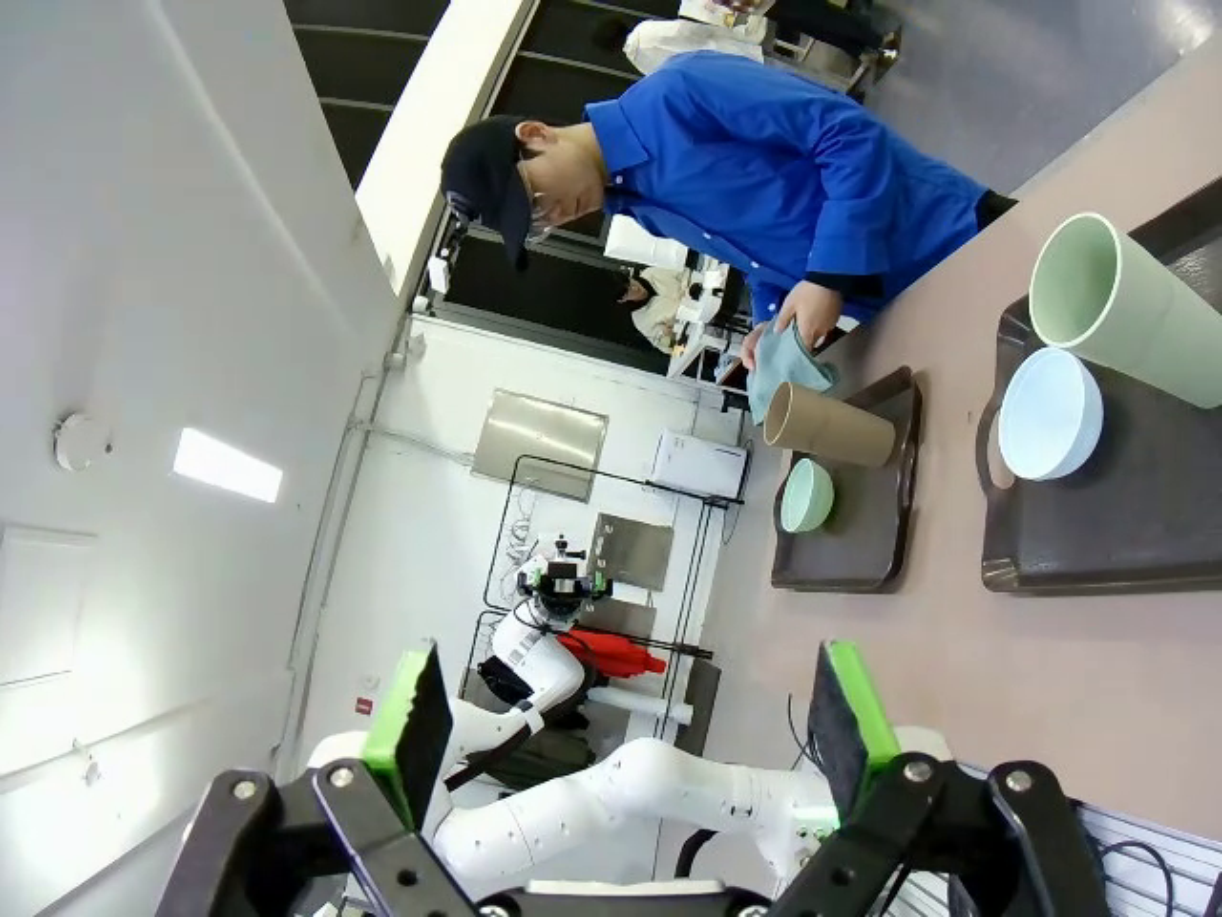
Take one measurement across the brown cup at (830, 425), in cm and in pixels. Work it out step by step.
Real size ≈ 7.2 cm
Opposite edges: (821, 455), (839, 401)
Apparent size = √((839 − 821)² + (455 − 401)²) = 57 px
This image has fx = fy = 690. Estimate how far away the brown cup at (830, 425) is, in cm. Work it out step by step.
Depth = focal length × real size / apparent size = 690 × 7.2 / 57 = 87.2 cm
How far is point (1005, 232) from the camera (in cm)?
67.1
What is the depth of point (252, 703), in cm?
308.5
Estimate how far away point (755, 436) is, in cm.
439.1
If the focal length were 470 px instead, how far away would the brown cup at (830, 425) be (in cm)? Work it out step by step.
Depth = focal length × real size / apparent size = 470 × 7.2 / 57 = 59.4 cm
